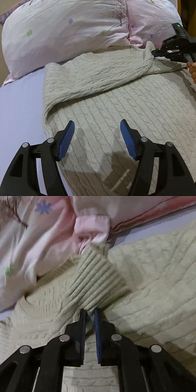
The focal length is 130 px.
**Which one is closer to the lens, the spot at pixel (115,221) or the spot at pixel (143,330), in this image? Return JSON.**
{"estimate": "spot at pixel (143,330)"}

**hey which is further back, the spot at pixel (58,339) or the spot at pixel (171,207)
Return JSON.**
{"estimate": "spot at pixel (171,207)"}

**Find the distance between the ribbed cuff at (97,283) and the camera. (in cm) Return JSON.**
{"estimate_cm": 11.5}

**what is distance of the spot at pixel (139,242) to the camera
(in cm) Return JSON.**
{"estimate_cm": 13.8}

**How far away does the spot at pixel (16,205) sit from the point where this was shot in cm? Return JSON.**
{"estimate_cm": 13.0}

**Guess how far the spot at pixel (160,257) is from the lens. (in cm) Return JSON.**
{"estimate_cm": 11.8}

